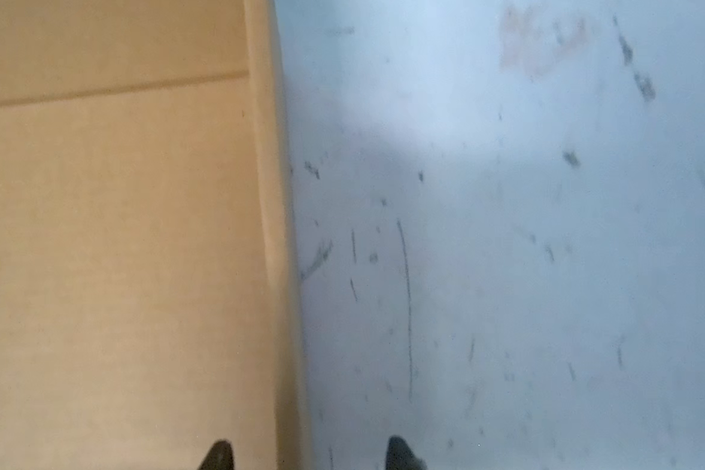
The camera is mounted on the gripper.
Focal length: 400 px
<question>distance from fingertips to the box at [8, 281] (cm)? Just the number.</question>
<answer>11.3</answer>
